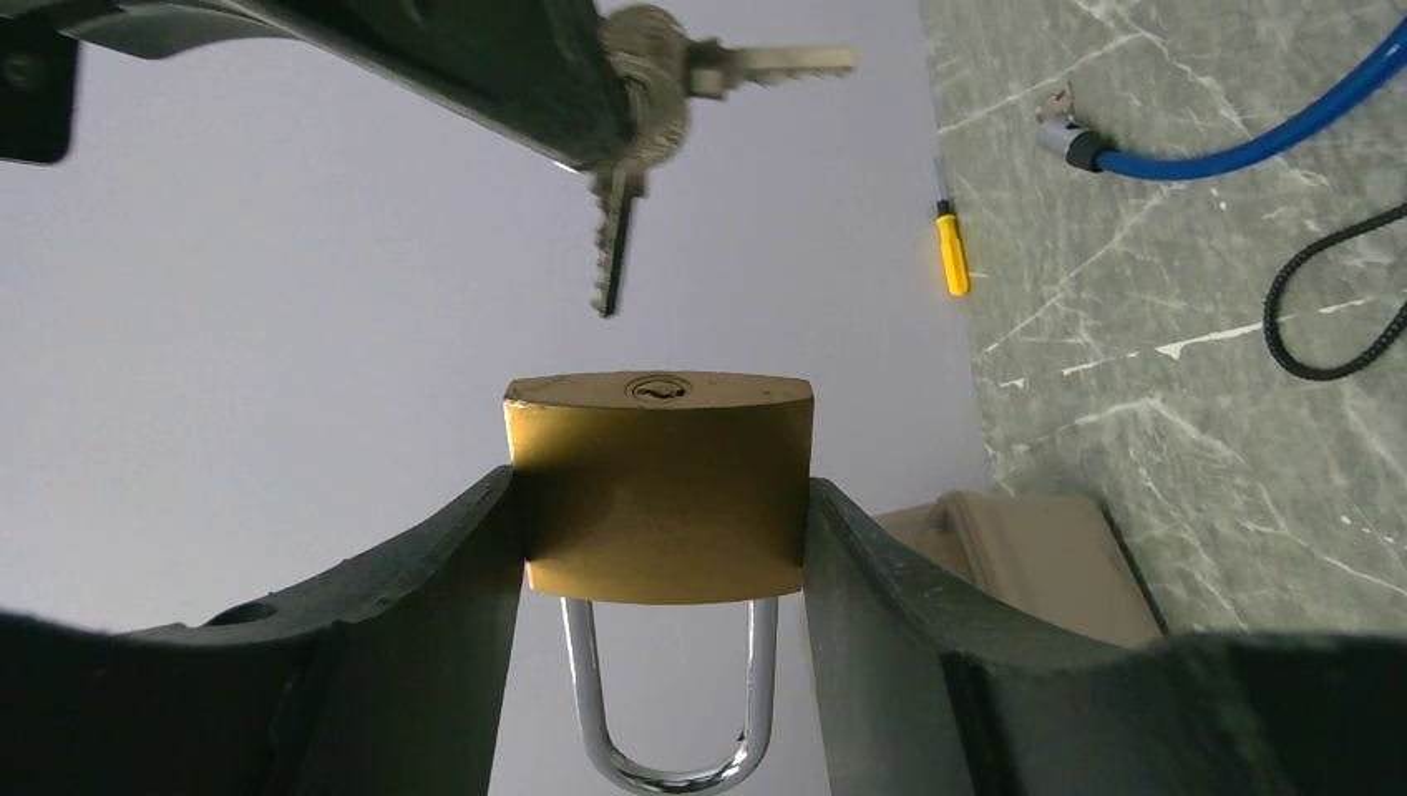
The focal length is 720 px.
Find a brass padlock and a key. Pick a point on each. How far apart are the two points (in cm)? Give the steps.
Brass padlock: pixel (661, 456), depth ≈ 12.4 cm
Key: pixel (725, 67), depth ≈ 12.1 cm
Gap in the image plane ≈ 6.7 cm
Depth gap = 12.4 − 12.1 = 0.3 cm
Straight-line distance = √(gap in the image plane² + depth gap²) = √(6.7² + 0.3²) = 6.7 cm
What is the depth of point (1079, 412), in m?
0.55
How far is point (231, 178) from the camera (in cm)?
67.7
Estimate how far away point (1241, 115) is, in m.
0.37
